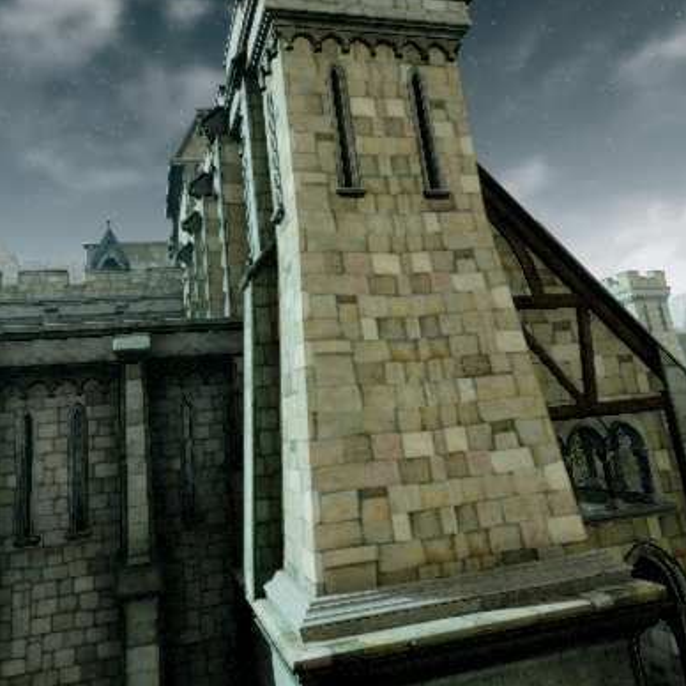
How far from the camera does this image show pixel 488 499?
29.4ft

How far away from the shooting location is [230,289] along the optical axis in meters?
12.7

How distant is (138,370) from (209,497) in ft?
10.1

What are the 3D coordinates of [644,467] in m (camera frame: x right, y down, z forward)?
(6.32, 2.56, 13.16)

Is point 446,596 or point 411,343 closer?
point 446,596

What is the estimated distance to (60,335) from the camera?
11.2 m

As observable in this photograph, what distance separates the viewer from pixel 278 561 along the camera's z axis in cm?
958

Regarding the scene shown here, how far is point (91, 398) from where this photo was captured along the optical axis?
11.5 m

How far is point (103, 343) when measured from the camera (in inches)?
455

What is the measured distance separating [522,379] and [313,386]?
139 inches

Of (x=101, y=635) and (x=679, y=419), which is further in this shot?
(x=679, y=419)

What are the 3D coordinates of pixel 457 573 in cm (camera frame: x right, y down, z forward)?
(155, 319, 853)

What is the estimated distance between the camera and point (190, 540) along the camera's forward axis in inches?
463

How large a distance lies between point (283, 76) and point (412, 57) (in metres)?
2.62

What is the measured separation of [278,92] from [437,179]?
10.6 ft

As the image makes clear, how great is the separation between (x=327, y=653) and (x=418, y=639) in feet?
3.80

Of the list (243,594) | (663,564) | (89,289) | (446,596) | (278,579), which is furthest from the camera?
(89,289)

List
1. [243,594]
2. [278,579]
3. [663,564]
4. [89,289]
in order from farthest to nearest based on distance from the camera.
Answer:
[89,289], [663,564], [243,594], [278,579]

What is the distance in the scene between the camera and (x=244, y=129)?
1113 cm

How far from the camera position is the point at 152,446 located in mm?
11810

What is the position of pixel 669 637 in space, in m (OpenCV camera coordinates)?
(7.36, 6.64, 14.60)

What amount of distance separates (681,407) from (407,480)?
8049 mm

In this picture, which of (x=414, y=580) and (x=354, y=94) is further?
(x=354, y=94)
